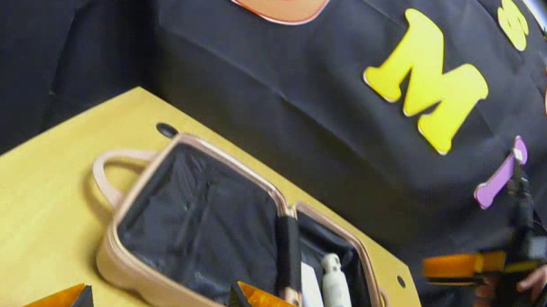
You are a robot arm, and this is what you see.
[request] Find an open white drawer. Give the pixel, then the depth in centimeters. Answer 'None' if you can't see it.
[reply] None
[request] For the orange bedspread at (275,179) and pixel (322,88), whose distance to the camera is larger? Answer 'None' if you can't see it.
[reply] None
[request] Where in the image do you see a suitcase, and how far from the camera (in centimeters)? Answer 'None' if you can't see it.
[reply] (172,289), 20.9 centimetres
